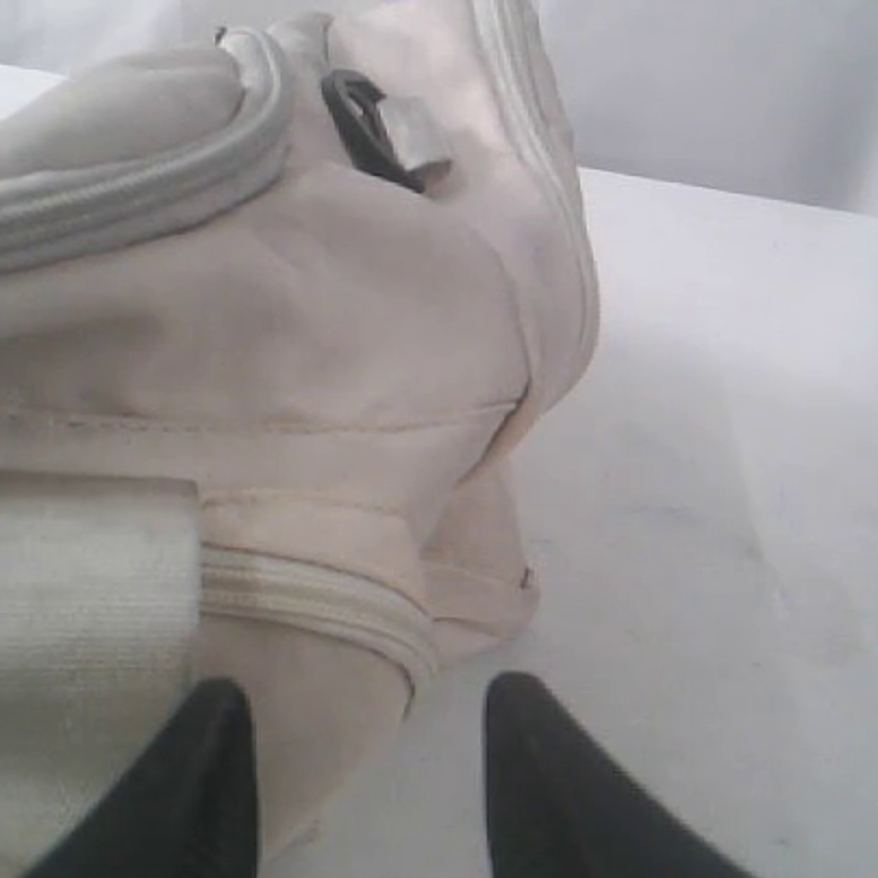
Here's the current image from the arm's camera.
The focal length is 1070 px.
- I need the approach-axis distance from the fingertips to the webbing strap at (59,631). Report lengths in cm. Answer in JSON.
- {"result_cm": 5.3}
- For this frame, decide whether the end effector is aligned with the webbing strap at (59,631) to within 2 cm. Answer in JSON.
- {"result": false}
